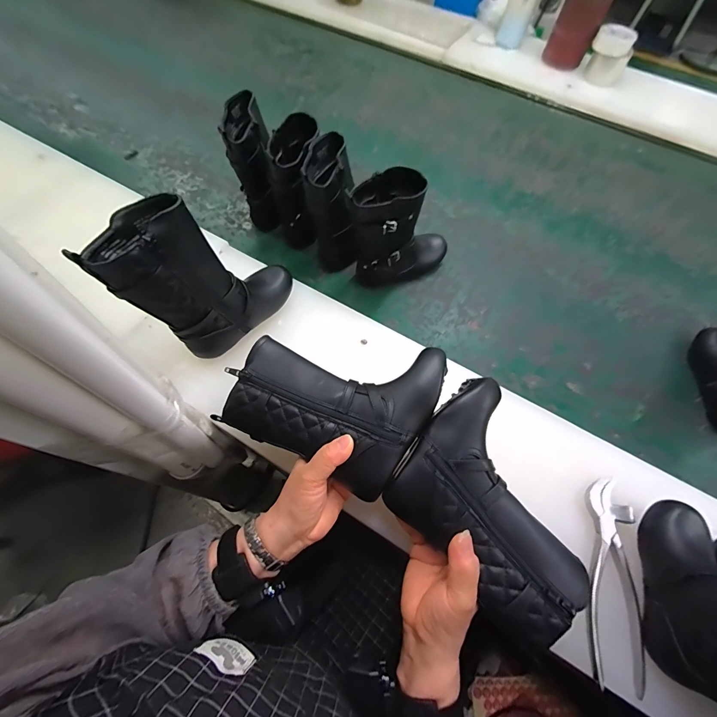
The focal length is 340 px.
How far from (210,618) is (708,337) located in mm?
771

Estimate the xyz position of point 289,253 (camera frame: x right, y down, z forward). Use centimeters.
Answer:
(-12.6, -19.1, 62.1)

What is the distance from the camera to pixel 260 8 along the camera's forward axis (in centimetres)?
103.6

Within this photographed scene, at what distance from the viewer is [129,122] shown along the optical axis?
2.572 ft

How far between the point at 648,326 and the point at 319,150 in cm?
61.1

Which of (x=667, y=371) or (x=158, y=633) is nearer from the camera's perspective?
(x=158, y=633)

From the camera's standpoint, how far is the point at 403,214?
451 mm

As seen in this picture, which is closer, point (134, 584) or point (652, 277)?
point (134, 584)

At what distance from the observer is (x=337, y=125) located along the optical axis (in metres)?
0.801

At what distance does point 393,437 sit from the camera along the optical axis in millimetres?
322

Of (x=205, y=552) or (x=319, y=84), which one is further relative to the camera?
(x=319, y=84)

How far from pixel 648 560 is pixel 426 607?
24.6cm

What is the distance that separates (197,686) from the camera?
23.5 centimetres

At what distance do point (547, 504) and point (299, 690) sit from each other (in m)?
0.314

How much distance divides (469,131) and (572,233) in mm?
374

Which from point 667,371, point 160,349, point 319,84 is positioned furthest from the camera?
point 319,84

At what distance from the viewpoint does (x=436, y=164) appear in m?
0.767

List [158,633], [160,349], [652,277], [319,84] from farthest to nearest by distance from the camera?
1. [319,84]
2. [652,277]
3. [160,349]
4. [158,633]

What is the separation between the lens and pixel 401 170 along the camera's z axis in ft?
1.426

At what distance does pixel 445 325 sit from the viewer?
55.9 cm

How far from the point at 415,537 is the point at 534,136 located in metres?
0.944

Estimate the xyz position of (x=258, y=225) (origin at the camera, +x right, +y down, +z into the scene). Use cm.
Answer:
(-18.8, -25.0, 63.6)

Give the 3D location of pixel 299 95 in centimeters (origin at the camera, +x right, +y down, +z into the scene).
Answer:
(-14.9, -67.0, 86.4)
